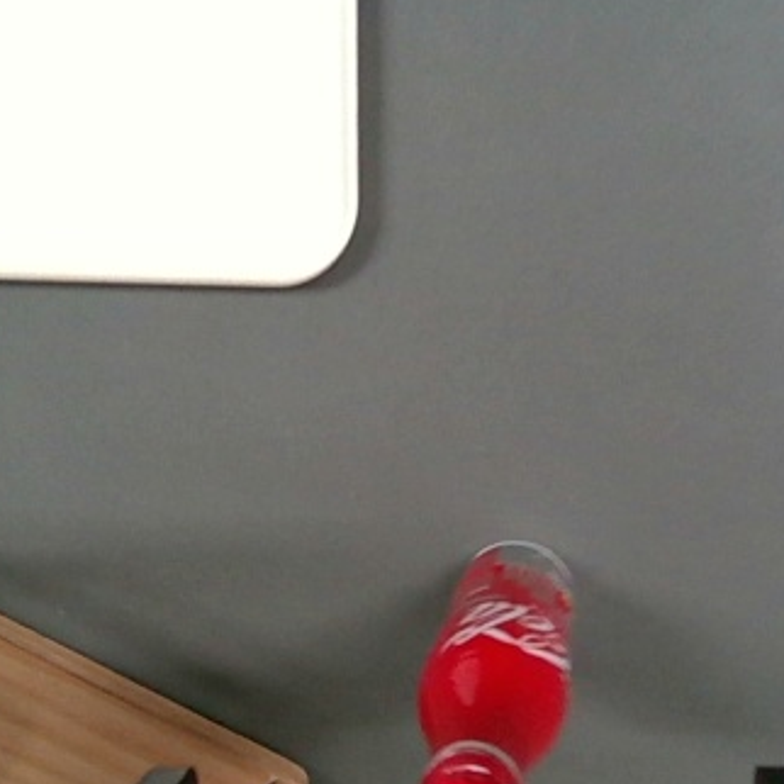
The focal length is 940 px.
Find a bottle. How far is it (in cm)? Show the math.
Location: (495, 680)
Edges: (419, 702), (565, 707)
Span in the image = sqrt((565 - 419)**2 + (707 - 702)**2) = 146 px
Real span ~ 4.9 cm
Depth = focal length * real span / span in the image = 940 * 4.9 / 146 = 31.5 cm
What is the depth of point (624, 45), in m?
0.377
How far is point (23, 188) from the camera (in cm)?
39.1
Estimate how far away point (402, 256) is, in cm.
39.7
